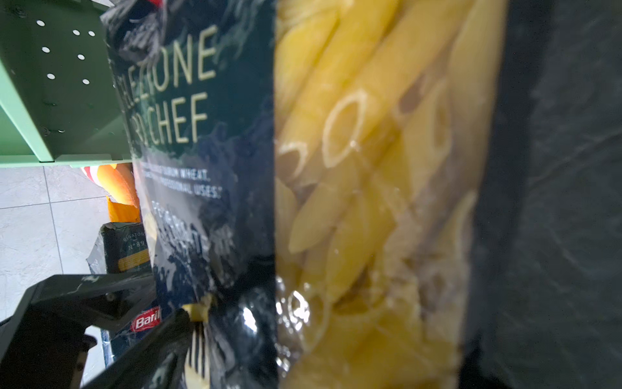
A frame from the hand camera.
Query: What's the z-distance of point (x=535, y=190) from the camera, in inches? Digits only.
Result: 2.5
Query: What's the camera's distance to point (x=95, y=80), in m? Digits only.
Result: 0.273
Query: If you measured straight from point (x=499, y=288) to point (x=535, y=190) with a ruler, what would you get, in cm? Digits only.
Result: 3.1
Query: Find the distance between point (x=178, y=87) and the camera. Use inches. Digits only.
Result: 2.4
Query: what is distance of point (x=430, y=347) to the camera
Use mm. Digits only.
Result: 63
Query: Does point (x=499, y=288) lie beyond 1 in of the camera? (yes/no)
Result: yes
